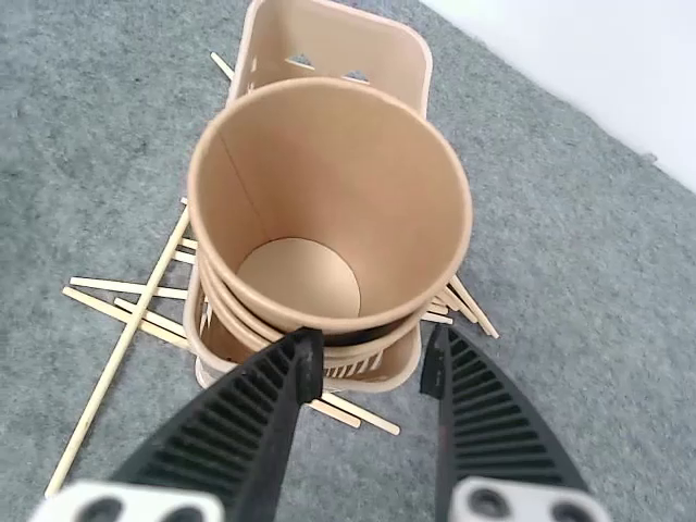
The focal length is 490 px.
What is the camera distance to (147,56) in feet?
1.172

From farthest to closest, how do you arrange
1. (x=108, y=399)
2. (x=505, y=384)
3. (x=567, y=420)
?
(x=567, y=420)
(x=108, y=399)
(x=505, y=384)

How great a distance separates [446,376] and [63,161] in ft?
0.990

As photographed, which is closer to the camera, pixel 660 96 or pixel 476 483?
pixel 476 483

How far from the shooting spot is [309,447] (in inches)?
11.84

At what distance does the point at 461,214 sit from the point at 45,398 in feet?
0.830

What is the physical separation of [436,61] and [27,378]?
14.96 inches

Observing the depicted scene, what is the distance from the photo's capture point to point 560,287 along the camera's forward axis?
1.274 feet

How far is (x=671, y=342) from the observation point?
1.311 feet

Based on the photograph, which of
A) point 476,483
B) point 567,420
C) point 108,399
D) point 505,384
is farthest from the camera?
point 567,420

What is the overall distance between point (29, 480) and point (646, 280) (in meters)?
0.455

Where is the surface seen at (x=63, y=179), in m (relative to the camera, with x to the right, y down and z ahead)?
(-0.177, -0.050, 0.314)

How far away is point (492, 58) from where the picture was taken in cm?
44.8

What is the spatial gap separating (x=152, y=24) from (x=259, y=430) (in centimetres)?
36.2

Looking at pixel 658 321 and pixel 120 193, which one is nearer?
pixel 120 193

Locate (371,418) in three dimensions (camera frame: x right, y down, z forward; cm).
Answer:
(1.8, 10.2, 31.6)

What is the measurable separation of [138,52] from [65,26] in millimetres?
52

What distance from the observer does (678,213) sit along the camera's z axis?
44.7 cm

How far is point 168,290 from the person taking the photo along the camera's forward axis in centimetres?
30.7

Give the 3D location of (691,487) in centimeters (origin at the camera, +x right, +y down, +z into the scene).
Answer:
(25.5, 16.9, 36.1)

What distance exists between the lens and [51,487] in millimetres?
259

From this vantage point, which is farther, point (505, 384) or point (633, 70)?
point (633, 70)

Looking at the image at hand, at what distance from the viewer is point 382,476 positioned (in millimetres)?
307
